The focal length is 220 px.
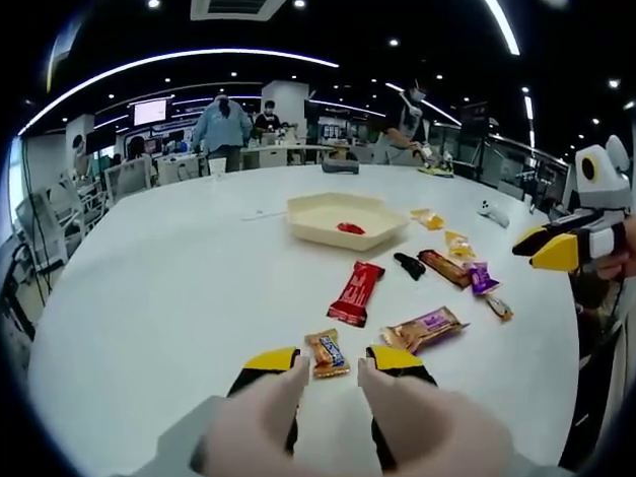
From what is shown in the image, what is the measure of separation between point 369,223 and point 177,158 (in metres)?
2.641

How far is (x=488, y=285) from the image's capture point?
0.206m

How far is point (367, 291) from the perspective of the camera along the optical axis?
0.680 feet

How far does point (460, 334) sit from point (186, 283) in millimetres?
309

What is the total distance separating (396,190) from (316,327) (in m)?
0.619

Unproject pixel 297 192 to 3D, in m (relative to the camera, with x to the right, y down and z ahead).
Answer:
(-0.056, -0.127, 0.580)

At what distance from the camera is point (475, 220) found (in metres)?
0.483

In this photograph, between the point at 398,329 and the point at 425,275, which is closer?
the point at 398,329

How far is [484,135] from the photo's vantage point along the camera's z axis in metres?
1.286

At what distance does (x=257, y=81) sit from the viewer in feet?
14.317

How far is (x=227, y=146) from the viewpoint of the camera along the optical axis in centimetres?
176.9

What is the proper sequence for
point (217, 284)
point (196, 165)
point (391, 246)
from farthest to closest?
point (196, 165)
point (391, 246)
point (217, 284)

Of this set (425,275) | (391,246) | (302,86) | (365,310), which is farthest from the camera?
(302,86)

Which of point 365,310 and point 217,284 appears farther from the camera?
point 217,284

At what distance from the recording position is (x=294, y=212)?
400 millimetres

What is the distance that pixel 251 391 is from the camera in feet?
0.203

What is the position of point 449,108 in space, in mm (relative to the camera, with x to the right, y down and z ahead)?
(3396, -3501, 4084)

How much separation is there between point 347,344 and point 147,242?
0.379 meters

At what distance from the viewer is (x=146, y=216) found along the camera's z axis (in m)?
0.416

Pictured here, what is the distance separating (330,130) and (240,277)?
5821 mm

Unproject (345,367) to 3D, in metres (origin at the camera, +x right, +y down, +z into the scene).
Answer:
(0.020, 0.097, 0.140)

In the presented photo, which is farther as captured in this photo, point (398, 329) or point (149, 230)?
point (149, 230)

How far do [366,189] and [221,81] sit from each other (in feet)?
18.485
